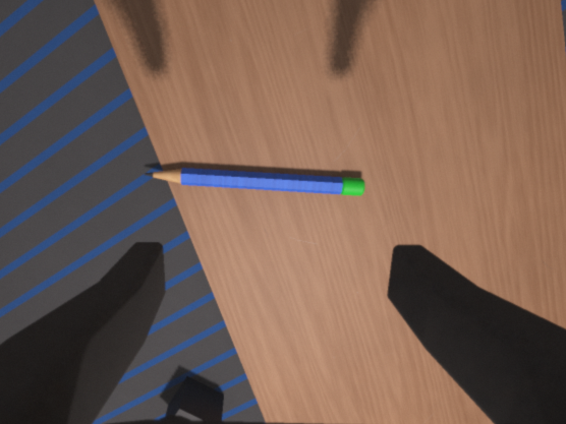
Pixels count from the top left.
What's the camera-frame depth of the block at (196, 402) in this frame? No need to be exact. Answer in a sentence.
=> The estimated depth of the block at (196, 402) from the camera is 25 centimetres.
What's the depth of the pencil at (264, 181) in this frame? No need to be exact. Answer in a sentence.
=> The estimated depth of the pencil at (264, 181) from the camera is 22 centimetres.
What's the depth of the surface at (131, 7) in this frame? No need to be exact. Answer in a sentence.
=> The estimated depth of the surface at (131, 7) from the camera is 20 centimetres.
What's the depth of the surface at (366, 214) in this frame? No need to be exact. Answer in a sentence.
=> The estimated depth of the surface at (366, 214) from the camera is 24 centimetres.
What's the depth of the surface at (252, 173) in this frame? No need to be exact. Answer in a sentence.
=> The estimated depth of the surface at (252, 173) from the camera is 22 centimetres.
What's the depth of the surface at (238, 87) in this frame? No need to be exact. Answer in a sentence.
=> The estimated depth of the surface at (238, 87) from the camera is 21 centimetres.
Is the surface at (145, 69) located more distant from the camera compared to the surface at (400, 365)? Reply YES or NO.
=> NO
